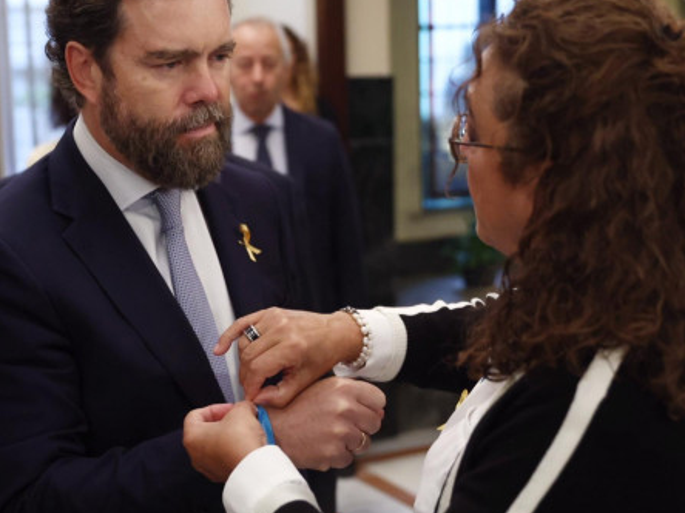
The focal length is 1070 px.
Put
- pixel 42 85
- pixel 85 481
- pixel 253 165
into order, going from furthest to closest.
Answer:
pixel 42 85, pixel 253 165, pixel 85 481

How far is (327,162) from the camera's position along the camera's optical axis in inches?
146

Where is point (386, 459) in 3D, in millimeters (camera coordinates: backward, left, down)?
(-4615, -189, 875)

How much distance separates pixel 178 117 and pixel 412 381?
531mm

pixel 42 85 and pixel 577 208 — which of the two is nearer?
pixel 577 208

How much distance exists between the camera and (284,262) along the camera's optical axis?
1.79 metres

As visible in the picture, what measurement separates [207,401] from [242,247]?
0.97 feet

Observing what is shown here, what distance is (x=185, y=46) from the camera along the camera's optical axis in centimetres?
157

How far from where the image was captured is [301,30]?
470 cm

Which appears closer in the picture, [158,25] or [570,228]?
[570,228]

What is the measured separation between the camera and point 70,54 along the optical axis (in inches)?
63.7

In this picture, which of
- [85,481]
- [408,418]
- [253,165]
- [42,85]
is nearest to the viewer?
[85,481]

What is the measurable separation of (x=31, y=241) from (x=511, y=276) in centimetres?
66

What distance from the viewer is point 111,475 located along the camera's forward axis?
136cm

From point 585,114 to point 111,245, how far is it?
718 millimetres

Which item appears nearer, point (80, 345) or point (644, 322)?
point (644, 322)

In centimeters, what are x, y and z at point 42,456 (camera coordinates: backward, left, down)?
(-136, 38, 25)

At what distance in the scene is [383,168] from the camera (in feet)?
16.5

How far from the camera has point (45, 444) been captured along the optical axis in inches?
53.7

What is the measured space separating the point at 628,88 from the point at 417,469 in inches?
141

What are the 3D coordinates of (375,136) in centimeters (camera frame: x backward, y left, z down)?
(-494, -15, -55)

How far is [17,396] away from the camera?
4.51 ft

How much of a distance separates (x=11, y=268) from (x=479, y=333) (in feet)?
2.03
